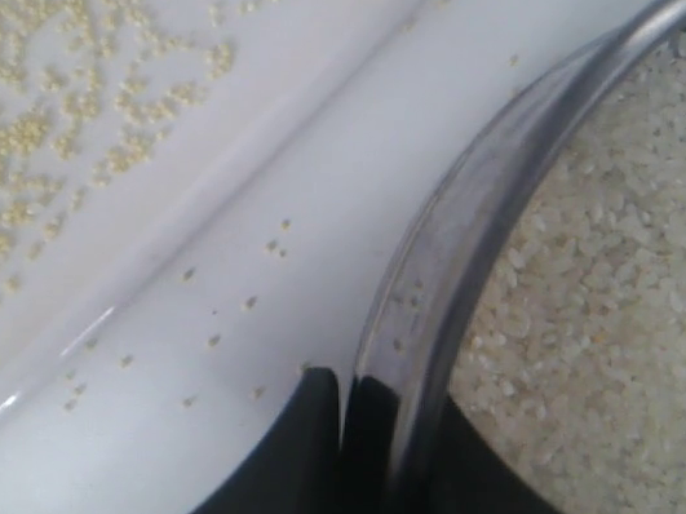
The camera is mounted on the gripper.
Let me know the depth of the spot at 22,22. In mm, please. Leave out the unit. 124
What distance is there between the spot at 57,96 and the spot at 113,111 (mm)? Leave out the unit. 10
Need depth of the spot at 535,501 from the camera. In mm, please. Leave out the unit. 76
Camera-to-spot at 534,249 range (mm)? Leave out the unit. 134
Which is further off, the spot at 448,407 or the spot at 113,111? spot at 113,111
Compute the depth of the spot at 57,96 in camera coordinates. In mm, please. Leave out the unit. 126
